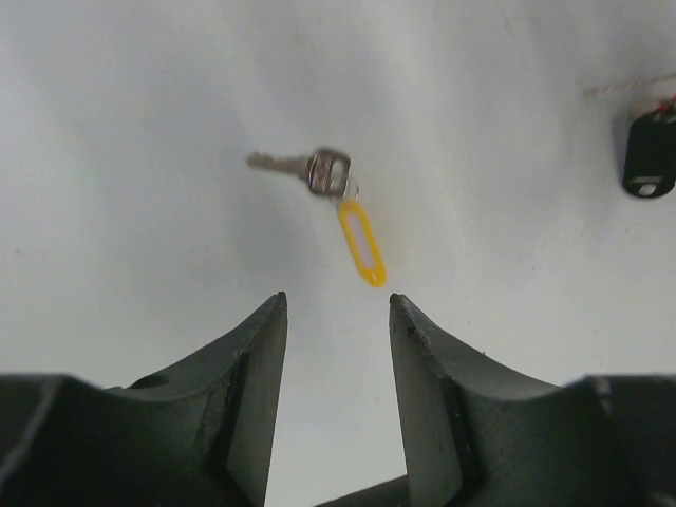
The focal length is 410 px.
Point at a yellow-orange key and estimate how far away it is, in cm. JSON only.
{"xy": [353, 217], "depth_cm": 21.9}
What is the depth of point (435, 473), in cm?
8.2
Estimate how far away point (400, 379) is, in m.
0.125
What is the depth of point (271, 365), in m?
0.118
